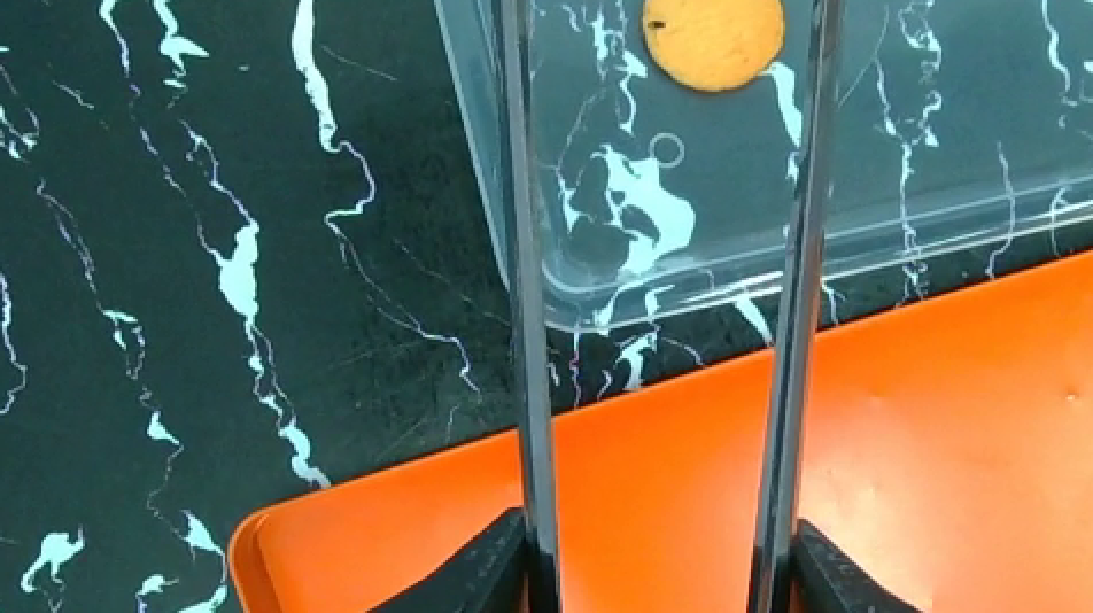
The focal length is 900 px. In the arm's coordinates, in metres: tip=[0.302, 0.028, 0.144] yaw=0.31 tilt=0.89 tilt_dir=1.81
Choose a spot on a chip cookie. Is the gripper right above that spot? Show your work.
Chip cookie: at (712, 14)
Where the gripper would land: (636, 495)
Offset right in the image ~ 0.021 m
Offset up in the image ~ 0.148 m
Image right, in the arm's axes = (cos(yaw), sin(yaw)) = (cos(0.31), sin(0.31)) = (0.952, 0.305)
Image up, in the arm's axes = (-sin(yaw), cos(yaw)) = (-0.305, 0.952)
Move = offset right * image right + offset up * image up = 0.021 * (0.952, 0.305) + 0.148 * (-0.305, 0.952) = (-0.025, 0.147) m
Target = tip + move = (0.302, 0.028) + (-0.025, 0.147) = (0.277, 0.175) m
Length of the move = sqrt((-0.025)**2 + 0.147**2) = 0.149 m
Lined up (within 0.02 m)? 0.149 >= 0.02, so no
